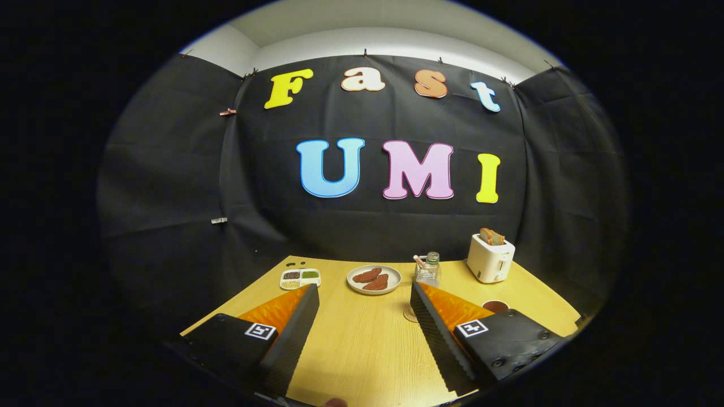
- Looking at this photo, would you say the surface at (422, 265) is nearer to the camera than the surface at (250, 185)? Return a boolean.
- true
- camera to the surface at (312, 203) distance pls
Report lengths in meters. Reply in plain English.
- Roughly 0.832 m from the viewpoint.
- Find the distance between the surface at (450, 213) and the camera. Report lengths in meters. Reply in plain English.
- Around 0.847 m.
